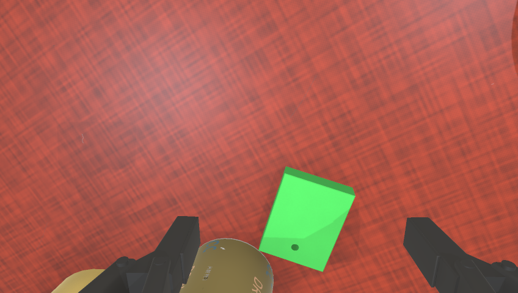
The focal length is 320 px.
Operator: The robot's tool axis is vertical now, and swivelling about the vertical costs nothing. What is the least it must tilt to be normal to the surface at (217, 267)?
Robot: ~90°.
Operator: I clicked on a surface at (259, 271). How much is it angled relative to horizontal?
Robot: ~90°.
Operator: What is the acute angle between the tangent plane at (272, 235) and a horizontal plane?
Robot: ~0°.
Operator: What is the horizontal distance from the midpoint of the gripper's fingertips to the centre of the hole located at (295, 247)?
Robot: ~40 mm.
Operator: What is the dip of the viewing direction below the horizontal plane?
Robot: ~72°.
